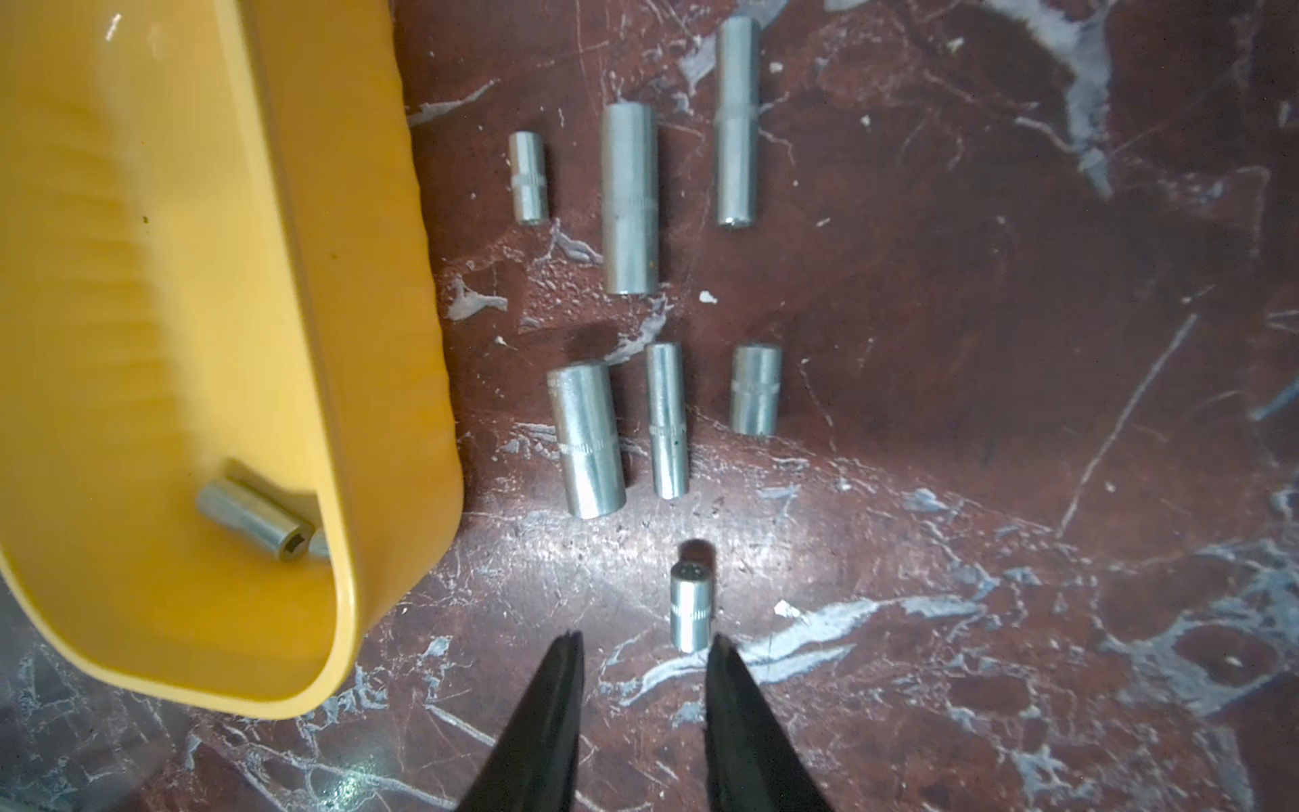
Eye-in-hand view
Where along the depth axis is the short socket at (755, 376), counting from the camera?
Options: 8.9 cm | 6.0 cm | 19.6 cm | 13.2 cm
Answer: 13.2 cm
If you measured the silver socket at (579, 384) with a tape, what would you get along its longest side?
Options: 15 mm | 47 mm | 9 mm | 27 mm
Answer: 47 mm
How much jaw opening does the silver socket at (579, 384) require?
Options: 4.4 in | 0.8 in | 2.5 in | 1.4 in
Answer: 0.8 in
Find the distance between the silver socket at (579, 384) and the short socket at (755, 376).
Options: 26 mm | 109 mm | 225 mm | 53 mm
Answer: 53 mm
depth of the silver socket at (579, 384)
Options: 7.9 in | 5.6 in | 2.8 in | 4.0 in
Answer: 5.6 in
